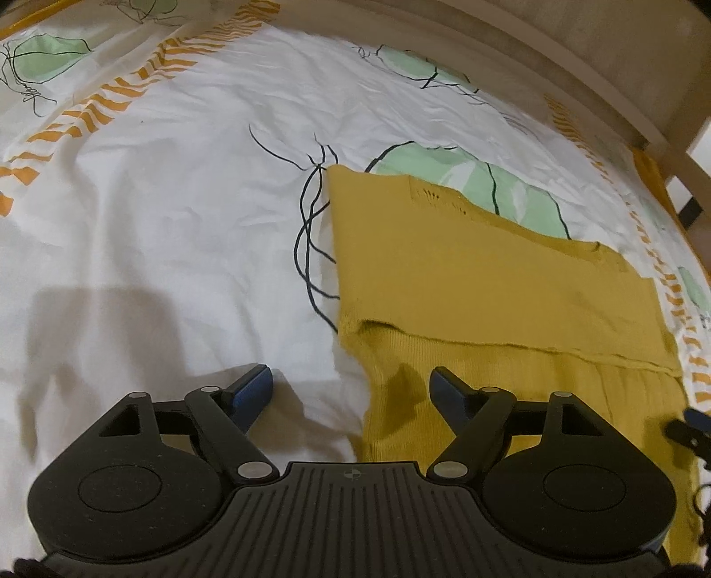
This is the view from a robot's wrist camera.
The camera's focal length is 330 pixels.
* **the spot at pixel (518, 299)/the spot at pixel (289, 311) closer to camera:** the spot at pixel (289, 311)
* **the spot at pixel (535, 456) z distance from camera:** 6.0 cm
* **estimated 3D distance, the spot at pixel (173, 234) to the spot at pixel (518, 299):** 22.5 cm
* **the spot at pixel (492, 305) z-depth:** 20.0 cm
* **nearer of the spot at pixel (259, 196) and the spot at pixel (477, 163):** the spot at pixel (259, 196)
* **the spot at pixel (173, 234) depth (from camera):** 16.7 cm
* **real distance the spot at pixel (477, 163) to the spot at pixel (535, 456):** 31.4 cm
